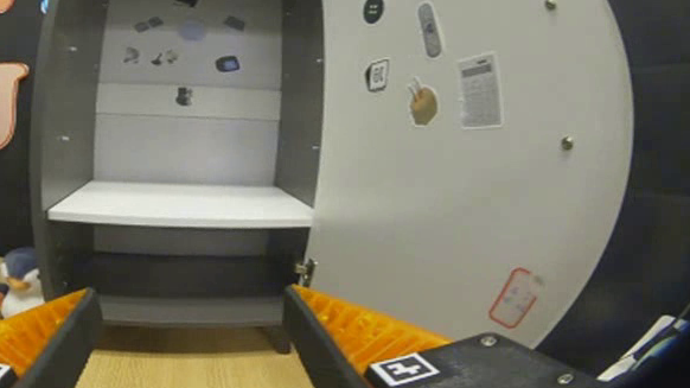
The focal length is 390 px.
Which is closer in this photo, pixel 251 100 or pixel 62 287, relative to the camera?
pixel 62 287

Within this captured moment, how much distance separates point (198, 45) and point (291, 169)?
0.371m

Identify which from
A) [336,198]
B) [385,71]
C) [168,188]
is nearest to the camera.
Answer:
[385,71]

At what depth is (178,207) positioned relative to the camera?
576 millimetres

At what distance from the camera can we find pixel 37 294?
1.563 feet

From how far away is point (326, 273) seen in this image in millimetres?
512

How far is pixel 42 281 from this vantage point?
0.425m

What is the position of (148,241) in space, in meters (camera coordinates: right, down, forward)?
(-0.442, 0.136, 0.783)

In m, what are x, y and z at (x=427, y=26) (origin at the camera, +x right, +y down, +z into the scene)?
(0.082, -0.151, 0.292)

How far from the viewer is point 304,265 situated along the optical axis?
0.592 m

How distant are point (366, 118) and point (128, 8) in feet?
2.092

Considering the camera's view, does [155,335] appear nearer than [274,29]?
Yes

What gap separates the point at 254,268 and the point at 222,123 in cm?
37.6

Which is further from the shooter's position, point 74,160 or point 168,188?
point 168,188

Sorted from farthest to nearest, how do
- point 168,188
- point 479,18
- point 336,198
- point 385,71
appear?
point 168,188, point 336,198, point 385,71, point 479,18

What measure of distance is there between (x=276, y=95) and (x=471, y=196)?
654mm

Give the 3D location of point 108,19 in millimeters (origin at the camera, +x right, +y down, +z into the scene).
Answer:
(-483, -434, 615)

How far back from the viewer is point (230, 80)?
77.0 centimetres

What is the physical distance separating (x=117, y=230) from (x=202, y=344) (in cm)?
37.3

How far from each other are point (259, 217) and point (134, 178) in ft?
1.240

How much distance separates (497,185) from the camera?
242 mm

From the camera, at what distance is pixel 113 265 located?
67.8 cm

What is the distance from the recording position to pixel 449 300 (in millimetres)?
289
